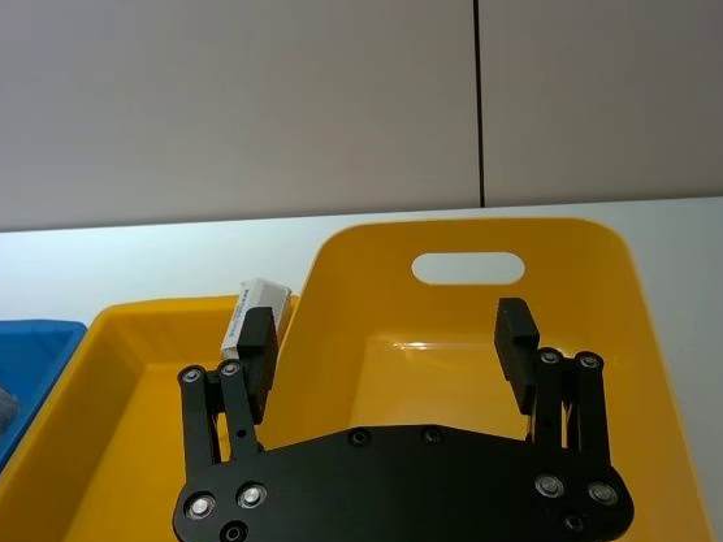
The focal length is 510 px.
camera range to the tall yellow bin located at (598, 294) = 34.3 cm
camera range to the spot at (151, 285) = 53.8 cm
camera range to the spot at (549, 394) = 14.5 cm
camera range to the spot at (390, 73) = 45.0 cm
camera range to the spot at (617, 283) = 31.6 cm
